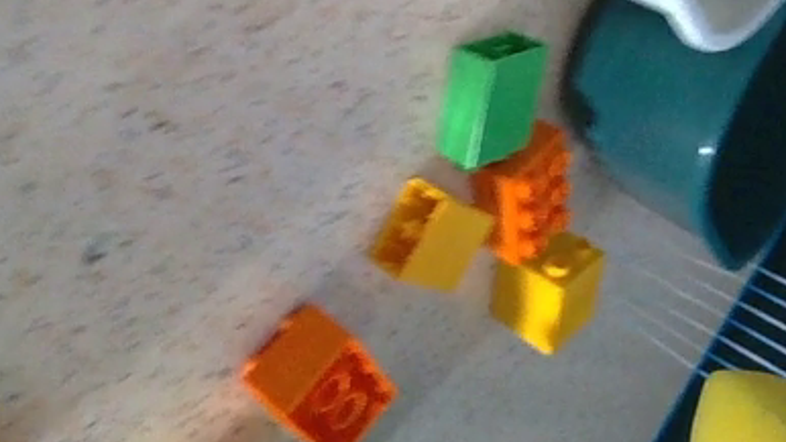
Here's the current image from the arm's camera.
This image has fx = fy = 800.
Keeping the gripper fixed, which way in the image must the green brick seen at (495, 72) be moved to line up with it: left or right? Answer: left
In this image, would the green brick seen at (495, 72) be right or left of the orange brick seen at (318, 381)? Answer: right
In this photo, which way must the green brick seen at (495, 72) travel vertically to reach the orange brick seen at (318, 381): up or down? Answer: down
